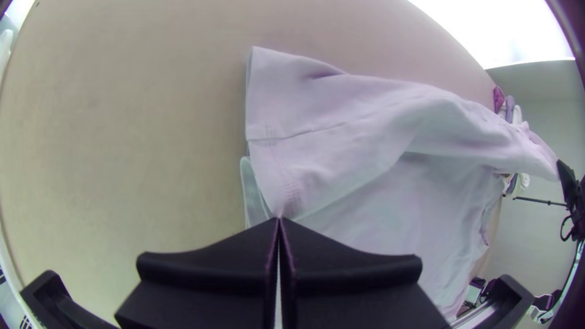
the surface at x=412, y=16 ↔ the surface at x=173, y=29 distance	31.6 cm
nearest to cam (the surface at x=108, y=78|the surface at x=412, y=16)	the surface at x=108, y=78
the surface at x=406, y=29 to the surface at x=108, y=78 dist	33.3 cm
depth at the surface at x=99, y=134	10.7 cm
